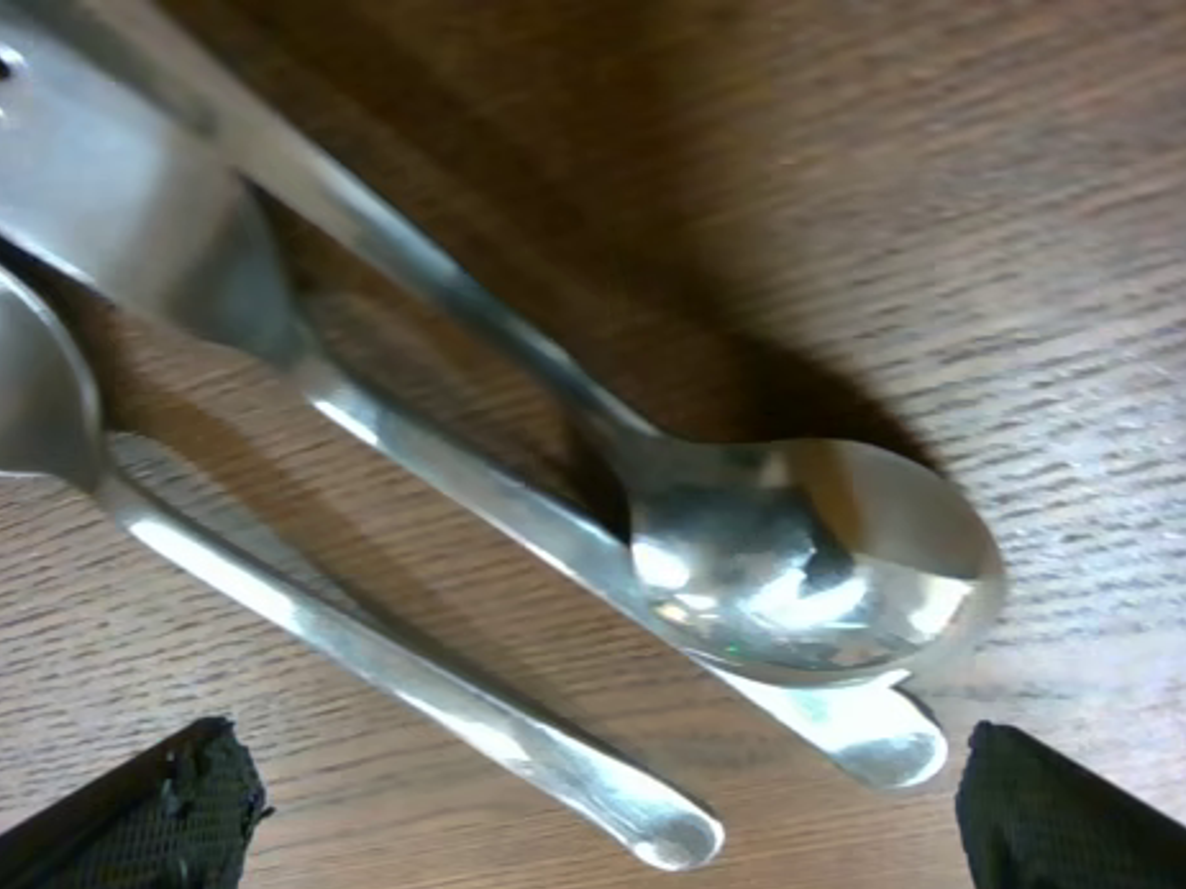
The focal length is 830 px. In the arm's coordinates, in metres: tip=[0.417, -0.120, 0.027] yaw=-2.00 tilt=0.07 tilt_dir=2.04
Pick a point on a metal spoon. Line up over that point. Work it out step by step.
Metal spoon: pixel (815, 554)
Where the gripper would land: (610, 584)
Offset right in the image ≈ 0.027 m
Offset up in the image ≈ 0.012 m
Image right, in the arm's axes = (cos(yaw), sin(yaw)) = (cos(-2.00), sin(-2.00)) = (-0.416, -0.909)
Image up, in the arm's axes = (-sin(yaw), cos(yaw)) = (0.909, -0.416)
Move = offset right × image right + offset up × image up = 0.027 × (-0.416, -0.909) + 0.012 × (0.909, -0.416) = (0.000, -0.030) m
Target = tip + move = (0.417, -0.120) + (0.000, -0.030) = (0.417, -0.150) m
Length of the move = √(0.000² + (-0.030)²) = 0.030 m
Lined up before the move (within 0.02 m)? 0.030 ≥ 0.02, so no
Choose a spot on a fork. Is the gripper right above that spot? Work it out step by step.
Fork: pixel (52, 137)
Where the gripper would land: (610, 584)
Offset right in the image ≈ -0.064 m
Offset up in the image ≈ 0.064 m
Image right, in the arm's axes = (cos(yaw), sin(yaw)) = (cos(-2.00), sin(-2.00)) = (-0.416, -0.909)
Image up, in the arm's axes = (-sin(yaw), cos(yaw)) = (0.909, -0.416)
Move = offset right × image right + offset up × image up = -0.064 × (-0.416, -0.909) + 0.064 × (0.909, -0.416) = (0.085, 0.032) m
Target = tip + move = (0.417, -0.120) + (0.085, 0.032) = (0.502, -0.088) m
Length of the move = √(0.085² + 0.032²) = 0.091 m
Lined up (within 0.02 m)? 0.091 ≥ 0.02, so no
